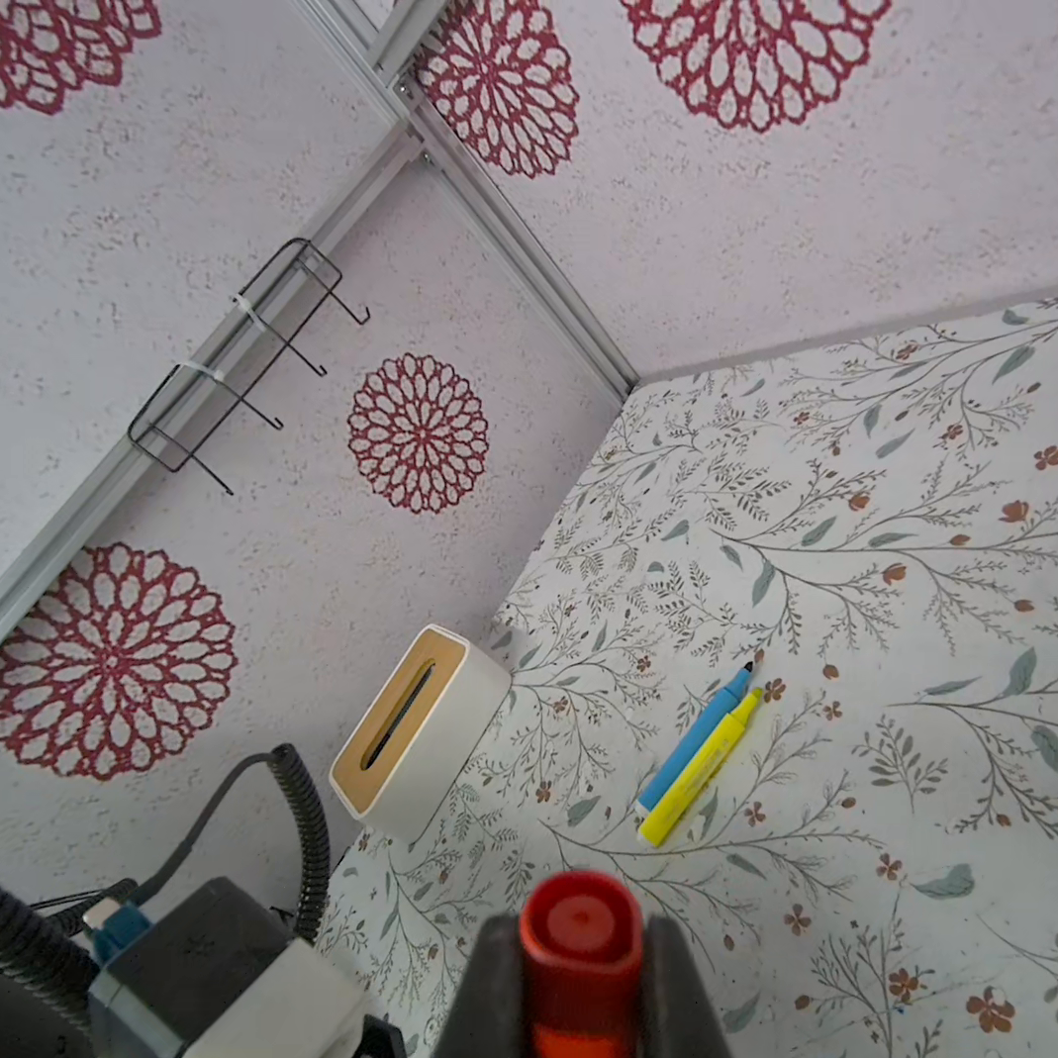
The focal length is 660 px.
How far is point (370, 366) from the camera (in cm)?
73.0
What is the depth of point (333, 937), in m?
0.617
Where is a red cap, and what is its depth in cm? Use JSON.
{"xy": [580, 925], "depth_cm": 8.1}
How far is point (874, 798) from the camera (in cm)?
36.1
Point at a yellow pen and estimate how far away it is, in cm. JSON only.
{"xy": [731, 727], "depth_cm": 43.7}
